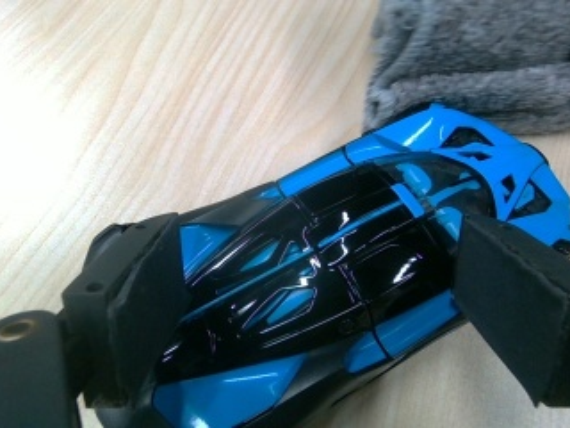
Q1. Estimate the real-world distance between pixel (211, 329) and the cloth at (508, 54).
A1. Approx. 14.5 cm

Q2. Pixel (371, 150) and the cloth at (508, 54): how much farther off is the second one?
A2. Approx. 2.9 cm

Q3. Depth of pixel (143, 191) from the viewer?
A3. Approx. 15.3 cm

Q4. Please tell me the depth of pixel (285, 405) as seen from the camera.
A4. Approx. 8.0 cm

